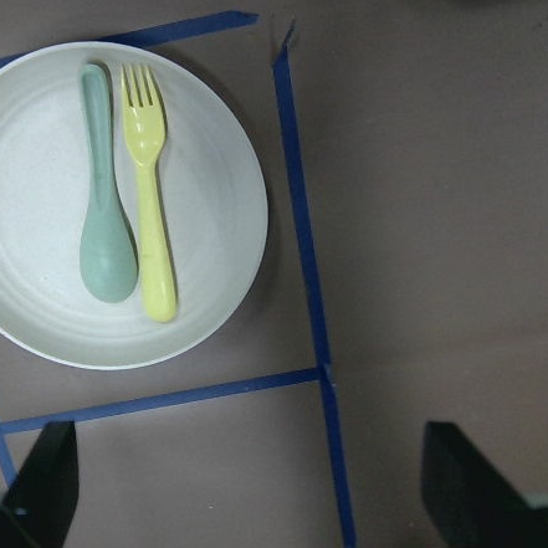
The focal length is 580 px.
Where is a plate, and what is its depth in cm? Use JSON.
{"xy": [10, 188], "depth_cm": 37.0}
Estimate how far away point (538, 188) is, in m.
0.371
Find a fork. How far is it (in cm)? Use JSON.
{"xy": [143, 112], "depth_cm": 34.5}
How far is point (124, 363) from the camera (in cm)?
39.1
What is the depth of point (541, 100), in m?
0.355
